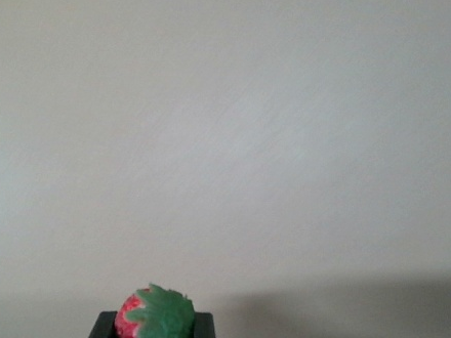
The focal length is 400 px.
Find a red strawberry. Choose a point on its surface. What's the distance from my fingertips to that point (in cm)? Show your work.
Where the fingertips would meet: pixel (157, 336), depth ≈ 16.4 cm
Red strawberry: pixel (155, 321), depth ≈ 14.1 cm
Ahead = object depth − fingertip depth = 14.1 − 16.4 = -2.3 cm
Right of the fingertips ≈ 0.1 cm
Down from the fingertips ≈ -1.4 cm
Distance = √(ahead² + right² + down²) = √((-2.3)² + 0.1² + (-1.4)²) = 2.7 cm
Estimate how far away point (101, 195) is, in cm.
26.9
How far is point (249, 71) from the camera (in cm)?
23.3
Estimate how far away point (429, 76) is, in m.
0.197
